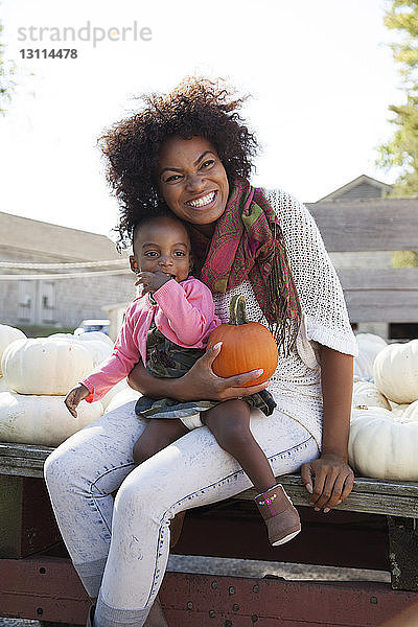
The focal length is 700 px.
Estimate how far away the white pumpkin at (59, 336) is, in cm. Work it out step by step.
Opposite edges: (48, 336), (73, 336)
Real span ≈ 11.6 cm
Span in the image = 73 - 48 = 25 px
Distance = focal length · real span / span in the image = 700 · 11.6 / 25 = 324.8 cm
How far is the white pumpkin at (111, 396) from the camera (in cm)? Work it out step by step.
Opposite edges: (125, 380), (102, 406)
Real span ≈ 16.0 cm
Span in the image = √((125 - 102)² + (406 - 380)²) = 35 px
Distance = focal length · real span / span in the image = 700 · 16.0 / 35 = 320.0 cm
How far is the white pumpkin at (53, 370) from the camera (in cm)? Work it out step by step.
Opposite edges: (1, 365), (93, 367)
Real span ≈ 36.5 cm
Span in the image = √((93 - 1)² + (367 - 365)²) = 92 px
Distance = focal length · real span / span in the image = 700 · 36.5 / 92 = 277.7 cm
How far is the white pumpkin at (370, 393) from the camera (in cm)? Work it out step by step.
Opposite edges: (352, 407), (391, 407)
Real span ≈ 17.8 cm
Span in the image = 391 - 352 = 39 px
Distance = focal length · real span / span in the image = 700 · 17.8 / 39 = 319.5 cm
